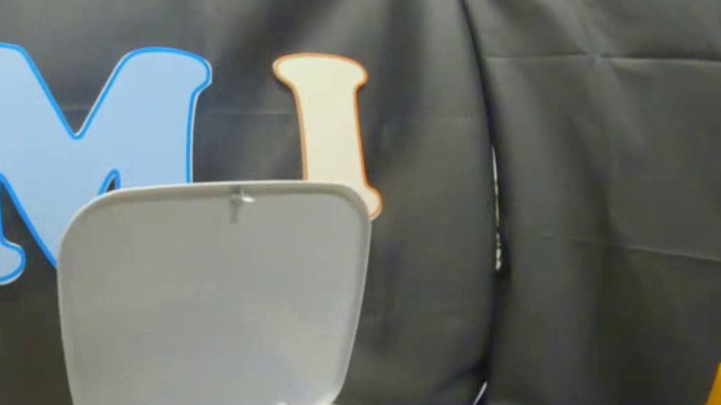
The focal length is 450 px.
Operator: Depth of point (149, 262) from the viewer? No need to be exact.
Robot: I'd say 23 centimeters.
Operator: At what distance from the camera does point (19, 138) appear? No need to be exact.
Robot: Point (19, 138) sits about 29 centimeters away.
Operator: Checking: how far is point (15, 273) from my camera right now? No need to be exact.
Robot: 28 centimeters from the camera.
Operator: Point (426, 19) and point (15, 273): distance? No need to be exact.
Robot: ~61 centimeters
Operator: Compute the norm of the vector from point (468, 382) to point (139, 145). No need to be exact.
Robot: I get 61 centimeters.
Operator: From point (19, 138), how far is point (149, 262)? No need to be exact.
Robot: Best guess: 20 centimeters.
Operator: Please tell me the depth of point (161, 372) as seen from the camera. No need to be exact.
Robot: I'd estimate 24 centimeters.
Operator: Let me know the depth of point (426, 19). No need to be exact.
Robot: It's roughly 58 centimeters from the lens.
